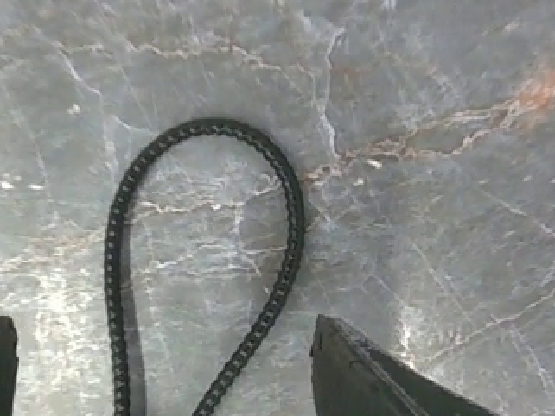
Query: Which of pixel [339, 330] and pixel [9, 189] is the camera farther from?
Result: Pixel [9, 189]
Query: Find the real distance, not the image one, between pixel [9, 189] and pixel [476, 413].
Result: 18.6 cm
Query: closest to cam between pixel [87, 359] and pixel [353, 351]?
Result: Pixel [353, 351]
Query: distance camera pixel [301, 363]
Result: 23.6 cm
